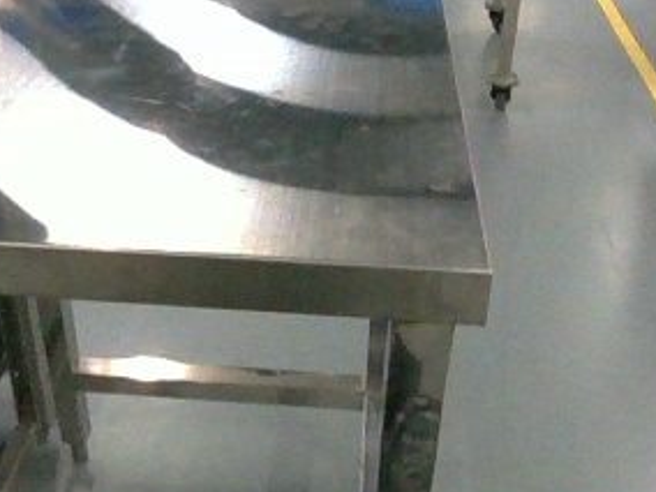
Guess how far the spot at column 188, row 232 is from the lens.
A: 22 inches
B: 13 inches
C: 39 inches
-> A: 22 inches
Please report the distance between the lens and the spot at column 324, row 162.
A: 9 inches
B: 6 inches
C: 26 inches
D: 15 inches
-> C: 26 inches
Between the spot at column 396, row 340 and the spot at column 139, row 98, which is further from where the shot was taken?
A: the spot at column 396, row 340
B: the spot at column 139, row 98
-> B: the spot at column 139, row 98
